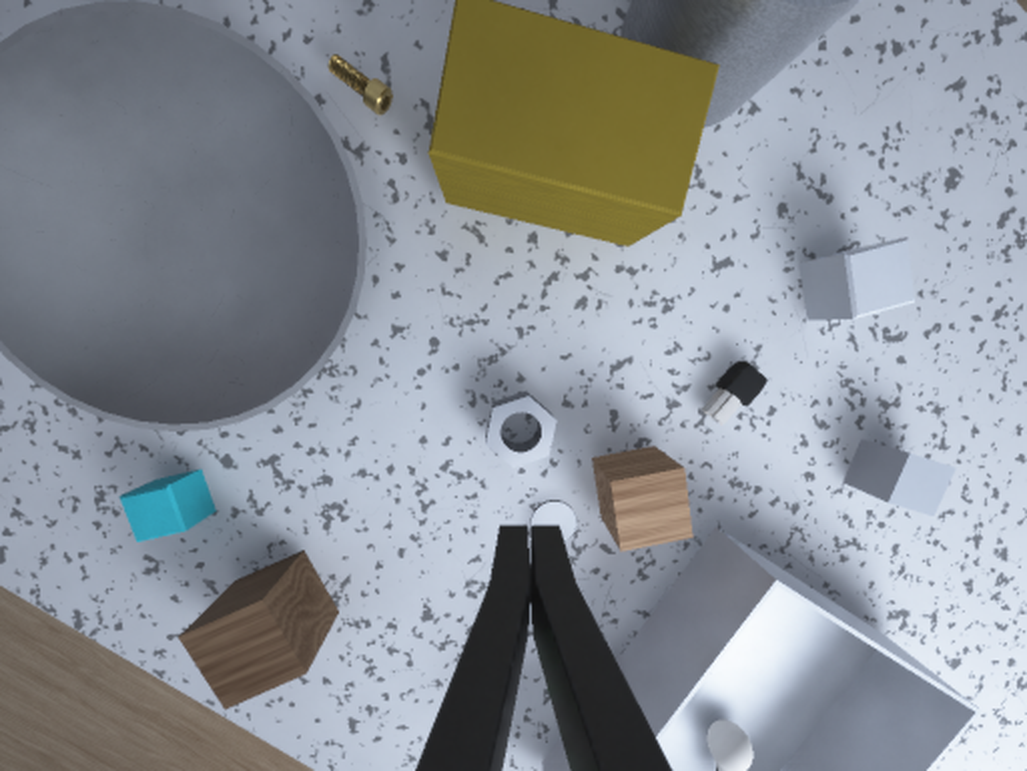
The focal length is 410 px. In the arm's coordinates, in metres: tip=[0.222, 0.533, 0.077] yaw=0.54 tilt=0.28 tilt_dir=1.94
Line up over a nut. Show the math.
Nut: pixel (528, 446)
Going straight down, the gripper lands at: (513, 466)
Offset right in the image ≈ 0.007 m
Offset up in the image ≈ 0.008 m
Image right, in the arm's axes = (cos(yaw), sin(yaw)) = (cos(0.54), sin(0.54)) = (0.858, 0.514)
Image up, in the arm's axes = (-sin(yaw), cos(yaw)) = (-0.514, 0.858)
Move = offset right × image right + offset up × image up = 0.007 × (0.858, 0.514) + 0.008 × (-0.514, 0.858) = (0.002, 0.010) m
Goal = tip + move = (0.222, 0.533) + (0.002, 0.010) = (0.224, 0.543) m
Distance to move = √(0.002² + 0.010²) = 0.010 m
Lined up before the move (within 0.02 m)? 0.010 < 0.02, so yes
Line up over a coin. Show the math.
Coin: pixel (556, 515)
Going straight down, the gripper lands at: (513, 466)
Offset right in the image ≈ 0.024 m
Offset up in the image ≈ -0.033 m
Image right, in the arm's axes = (cos(yaw), sin(yaw)) = (cos(0.54), sin(0.54)) = (0.858, 0.514)
Image up, in the arm's axes = (-sin(yaw), cos(yaw)) = (-0.514, 0.858)
Move = offset right × image right + offset up × image up = 0.024 × (0.858, 0.514) + (-0.033) × (-0.514, 0.858) = (0.038, -0.016) m
Goal = tip + move = (0.222, 0.533) + (0.038, -0.016) = (0.260, 0.517) m
Distance to move = √(0.038² + (-0.016)²) = 0.041 m
Lined up before the move (within 0.02 m)? 0.041 ≥ 0.02, so no
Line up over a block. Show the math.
Block: pixel (566, 123)
Going straight down, the gripper lands at: (513, 466)
Offset right in the image ≈ 0.014 m
Offset up in the image ≈ 0.138 m
Image right, in the arm's axes = (cos(yaw), sin(yaw)) = (cos(0.54), sin(0.54)) = (0.858, 0.514)
Image up, in the arm's axes = (-sin(yaw), cos(yaw)) = (-0.514, 0.858)
Move = offset right × image right + offset up × image up = 0.014 × (0.858, 0.514) + 0.138 × (-0.514, 0.858) = (-0.059, 0.126) m
Goal = tip + move = (0.222, 0.533) + (-0.059, 0.126) = (0.163, 0.659) m
Distance to move = √((-0.059)² + 0.126²) = 0.139 m
Lined up before the move (within 0.02 m)? 0.139 ≥ 0.02, so no
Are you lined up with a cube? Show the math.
Cube: pixel (642, 498)
Going straight down, the gripper lands at: (513, 466)
Offset right in the image ≈ 0.059 m
Offset up in the image ≈ -0.011 m
Image right, in the arm's axes = (cos(yaw), sin(yaw)) = (cos(0.54), sin(0.54)) = (0.858, 0.514)
Image up, in the arm's axes = (-sin(yaw), cos(yaw)) = (-0.514, 0.858)
Move = offset right × image right + offset up × image up = 0.059 × (0.858, 0.514) + (-0.011) × (-0.514, 0.858) = (0.056, 0.021) m
Goal = tip + move = (0.222, 0.533) + (0.056, 0.021) = (0.278, 0.554) m
Distance to move = √(0.056² + 0.021²) = 0.060 m
Lined up (within 0.02 m)? 0.060 ≥ 0.02, so no
